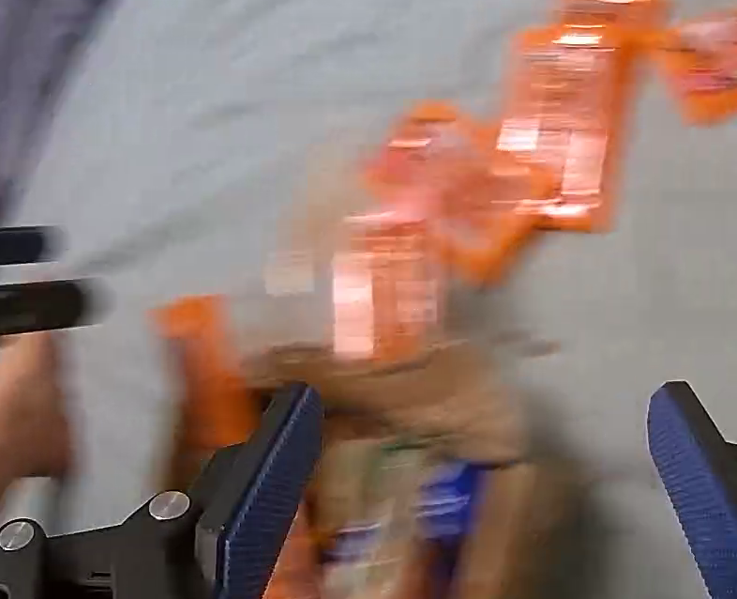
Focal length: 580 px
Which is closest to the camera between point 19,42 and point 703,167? Point 703,167 is the nearer one.
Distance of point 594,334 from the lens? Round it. That's 19 cm.
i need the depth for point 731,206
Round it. Looks like 17 cm.
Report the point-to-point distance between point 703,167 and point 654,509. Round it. It comes to 12 cm.
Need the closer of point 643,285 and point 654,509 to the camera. That would be point 654,509.
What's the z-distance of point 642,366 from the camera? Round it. 18 cm from the camera.
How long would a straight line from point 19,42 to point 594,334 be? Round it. Roughly 94 cm.
